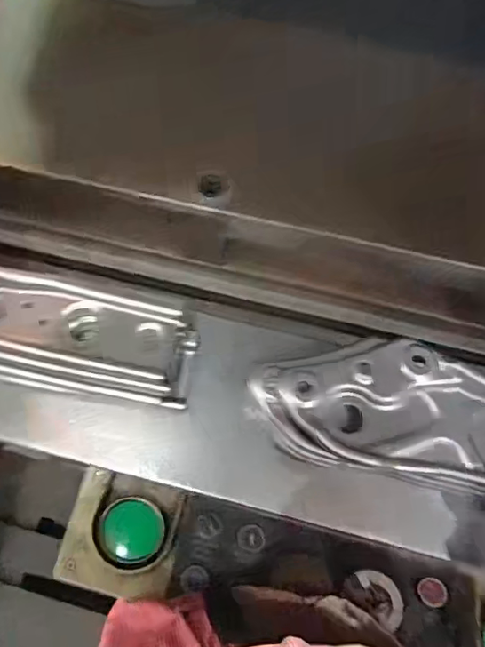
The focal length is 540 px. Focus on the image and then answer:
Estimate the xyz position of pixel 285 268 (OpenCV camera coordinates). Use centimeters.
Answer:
(3.6, -4.7, 53.0)

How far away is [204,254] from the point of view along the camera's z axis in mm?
514

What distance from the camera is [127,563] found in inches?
20.84

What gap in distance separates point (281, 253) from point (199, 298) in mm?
90

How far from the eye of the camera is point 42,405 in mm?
498

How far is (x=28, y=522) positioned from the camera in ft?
4.275

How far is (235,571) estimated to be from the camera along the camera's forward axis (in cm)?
57.2

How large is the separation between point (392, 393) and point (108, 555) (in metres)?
0.325

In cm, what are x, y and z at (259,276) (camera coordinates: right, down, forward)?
(1.2, -4.0, 53.3)

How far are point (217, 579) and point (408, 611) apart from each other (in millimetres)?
212

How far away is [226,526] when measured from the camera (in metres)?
0.591

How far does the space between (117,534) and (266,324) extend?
0.314 metres

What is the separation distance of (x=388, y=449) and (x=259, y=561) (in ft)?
0.708

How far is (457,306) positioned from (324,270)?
13.4 centimetres

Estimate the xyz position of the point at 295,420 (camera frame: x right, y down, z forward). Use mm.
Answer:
(41, 83, 452)

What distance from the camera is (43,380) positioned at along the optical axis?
0.470 meters

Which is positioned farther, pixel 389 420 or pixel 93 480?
pixel 93 480

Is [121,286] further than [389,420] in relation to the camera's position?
Yes

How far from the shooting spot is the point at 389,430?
1.526ft

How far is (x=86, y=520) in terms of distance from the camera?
0.576 meters
